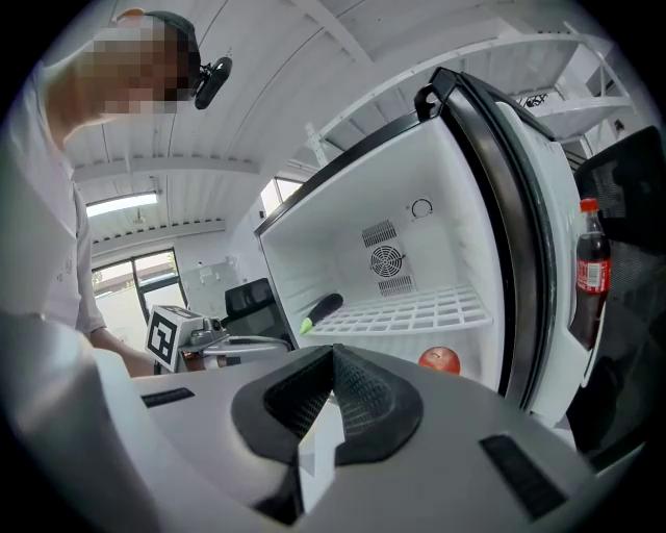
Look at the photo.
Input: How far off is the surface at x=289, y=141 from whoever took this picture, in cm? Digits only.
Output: 164.5
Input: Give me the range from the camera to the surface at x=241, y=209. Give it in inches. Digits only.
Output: 108.8
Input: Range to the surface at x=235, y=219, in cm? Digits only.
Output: 296.7
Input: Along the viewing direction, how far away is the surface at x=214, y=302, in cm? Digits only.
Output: 247.6
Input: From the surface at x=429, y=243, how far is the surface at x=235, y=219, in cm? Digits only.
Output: 364.1
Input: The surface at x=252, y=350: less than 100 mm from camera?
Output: no
